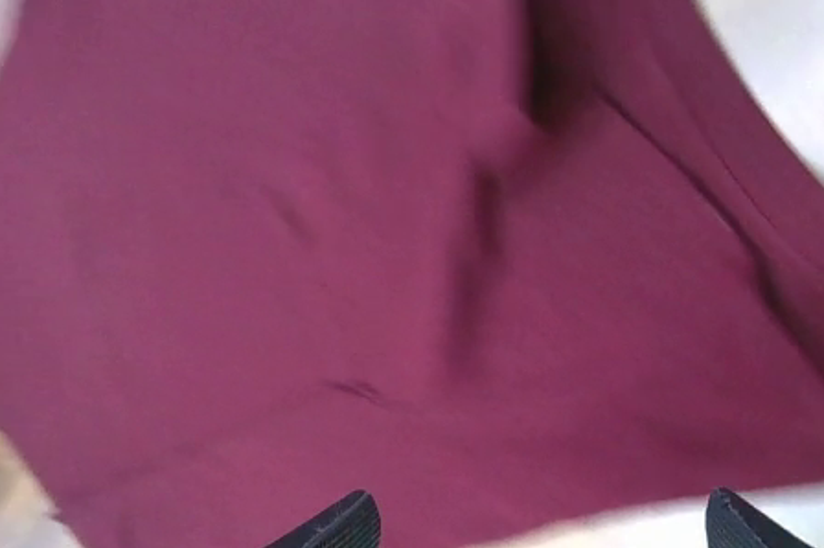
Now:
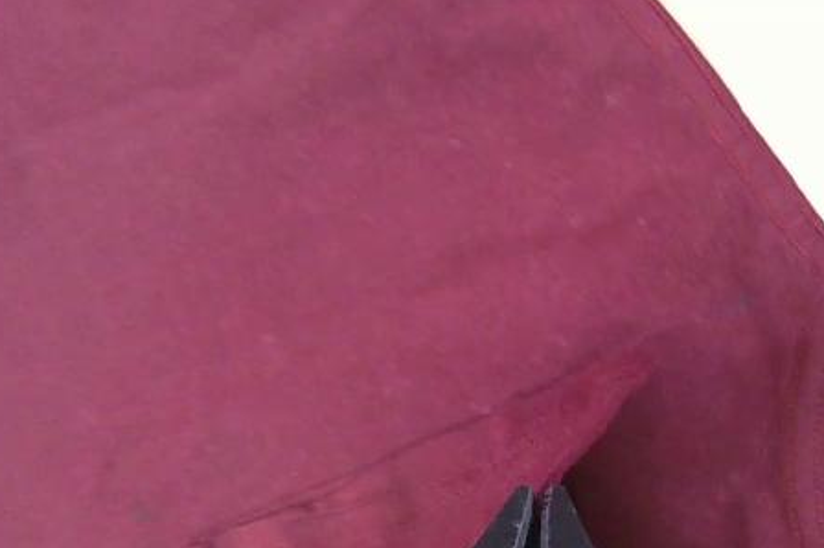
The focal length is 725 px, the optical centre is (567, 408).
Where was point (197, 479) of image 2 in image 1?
[225, 123]
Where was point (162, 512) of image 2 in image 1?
[214, 158]
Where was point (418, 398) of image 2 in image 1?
out of view
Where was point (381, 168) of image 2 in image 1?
out of view
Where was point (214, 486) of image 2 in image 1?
[235, 125]
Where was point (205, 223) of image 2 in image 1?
out of view
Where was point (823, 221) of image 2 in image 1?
out of view
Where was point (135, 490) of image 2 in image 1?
[196, 146]
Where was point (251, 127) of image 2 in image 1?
out of view
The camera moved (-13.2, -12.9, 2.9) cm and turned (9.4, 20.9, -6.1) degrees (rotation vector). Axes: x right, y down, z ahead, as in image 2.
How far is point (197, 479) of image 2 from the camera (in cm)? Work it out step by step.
Same point in image 1: (225, 123)
Lens distortion: small
Without the rotation = (225, 123) rotated by (-9.4, -20.9, 6.1) degrees = (-109, 138)
Shift in y = 138 - 479 = -341 px
Pixels from centre = 138 - 408 = -270 px
Depth = (focal length * move down - pixels from centre * move ahead) / shift = (725 * (-12.9) - (-270) * 2.9) / (-341) = (-9352.5 - (-783)) / (-341) = -8569.5 / (-341) = 25.1 cm
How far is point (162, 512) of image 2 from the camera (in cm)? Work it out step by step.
Same point in image 1: (214, 158)
Lens distortion: small
Without the rotation = (214, 158) rotated by (-9.4, -20.9, 6.1) degrees = (-136, 174)
Shift in y = 174 - 512 = -338 px
Pixels from centre = 174 - 408 = -234 px
Depth = (focal length * move down - pixels from centre * move ahead) / shift = (725 * (-12.9) - (-234) * 2.9) / (-338) = (-9352.5 - (-678.6)) / (-338) = -8673.9 / (-338) = 25.7 cm
